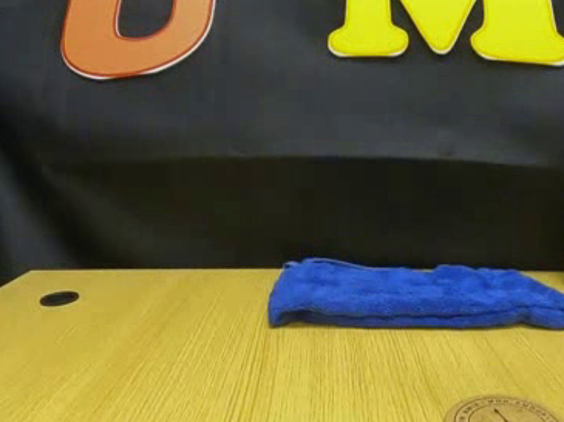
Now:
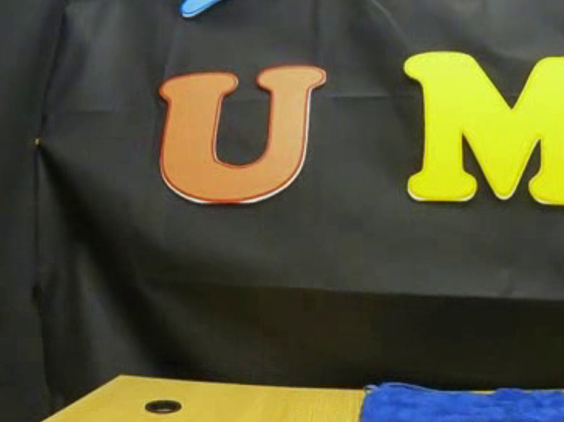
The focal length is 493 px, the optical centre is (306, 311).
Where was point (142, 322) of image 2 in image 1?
[53, 211]
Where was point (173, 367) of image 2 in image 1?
[86, 255]
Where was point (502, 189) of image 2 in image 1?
[439, 43]
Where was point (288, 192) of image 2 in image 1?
[194, 57]
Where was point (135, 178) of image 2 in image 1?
[36, 64]
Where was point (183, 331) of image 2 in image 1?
[93, 216]
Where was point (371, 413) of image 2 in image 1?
[282, 292]
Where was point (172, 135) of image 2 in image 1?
[74, 17]
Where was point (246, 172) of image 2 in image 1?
[150, 42]
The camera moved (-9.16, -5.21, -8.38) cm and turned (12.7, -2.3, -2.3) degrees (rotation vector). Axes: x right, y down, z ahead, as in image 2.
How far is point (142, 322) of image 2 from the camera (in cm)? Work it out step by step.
In image 1: (53, 211)
Lens distortion: too large to triangulate
Estimated depth ≈ 86.3 cm
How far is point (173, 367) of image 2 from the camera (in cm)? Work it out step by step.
In image 1: (86, 255)
Lens distortion: too large to triangulate
Estimated depth ≈ 86.3 cm
